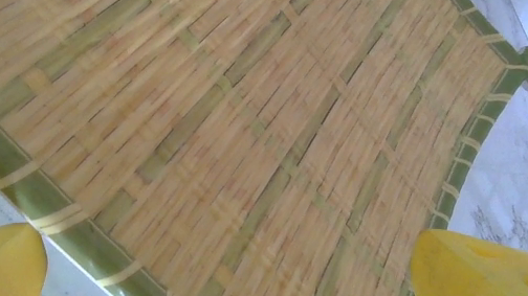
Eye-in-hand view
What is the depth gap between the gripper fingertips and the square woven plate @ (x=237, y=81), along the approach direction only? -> I'd say 49 mm.
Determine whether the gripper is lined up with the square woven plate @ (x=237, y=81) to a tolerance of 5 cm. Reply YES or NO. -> YES
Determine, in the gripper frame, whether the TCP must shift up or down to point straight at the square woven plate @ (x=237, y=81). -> You'd move up.
